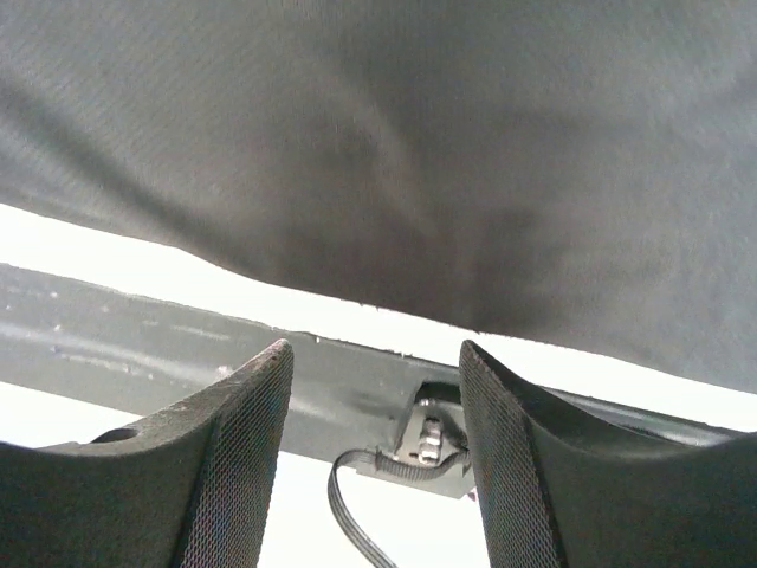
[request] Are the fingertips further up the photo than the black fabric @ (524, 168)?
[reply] No.
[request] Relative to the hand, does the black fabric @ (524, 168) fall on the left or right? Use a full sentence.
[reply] Relative to the end effector, the black fabric @ (524, 168) falls on the right.
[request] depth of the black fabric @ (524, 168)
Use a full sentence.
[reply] The camera's distance to the black fabric @ (524, 168) comes out to 0.109 m.
